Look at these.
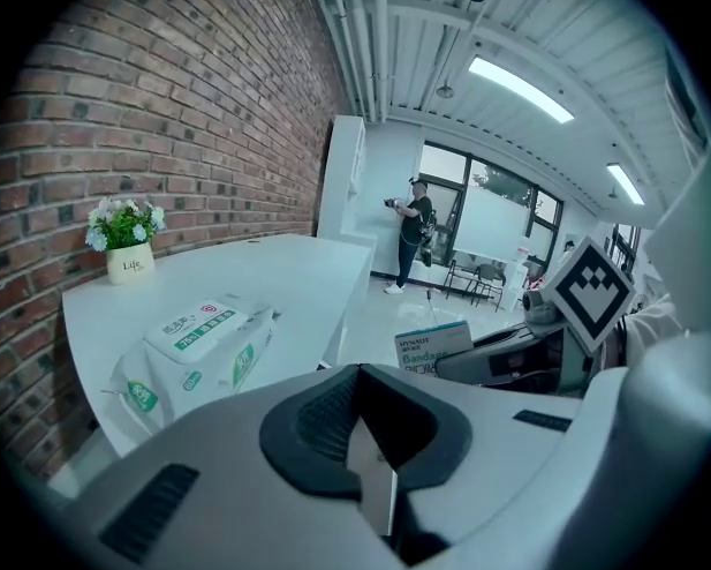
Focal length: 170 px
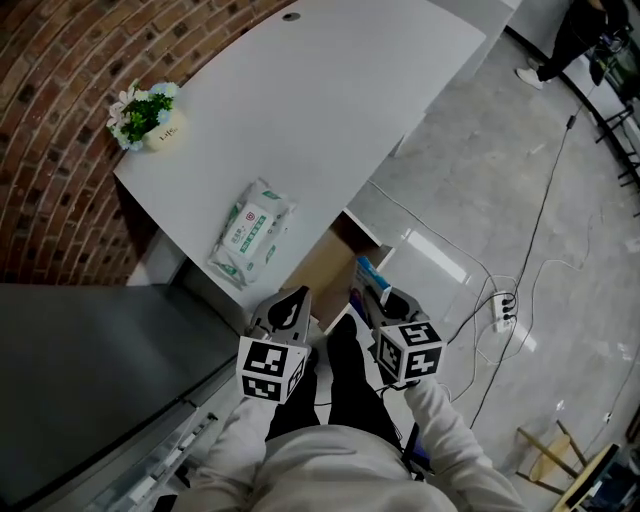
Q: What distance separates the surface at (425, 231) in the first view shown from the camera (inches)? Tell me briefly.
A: Approximately 85.0 in.
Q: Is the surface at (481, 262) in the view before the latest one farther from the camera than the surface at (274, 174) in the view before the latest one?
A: yes
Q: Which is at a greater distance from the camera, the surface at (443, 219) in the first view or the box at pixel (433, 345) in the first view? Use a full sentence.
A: The surface at (443, 219) in the first view is the more distant one.
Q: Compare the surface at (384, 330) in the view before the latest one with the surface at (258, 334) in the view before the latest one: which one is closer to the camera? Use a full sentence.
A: The surface at (258, 334) in the view before the latest one is closer to the camera.
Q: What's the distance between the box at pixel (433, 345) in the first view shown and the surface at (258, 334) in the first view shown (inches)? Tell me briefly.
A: Somewhere around 7.3 in.
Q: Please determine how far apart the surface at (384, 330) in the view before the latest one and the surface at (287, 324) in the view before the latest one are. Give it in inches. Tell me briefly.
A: It's about 54.6 in.
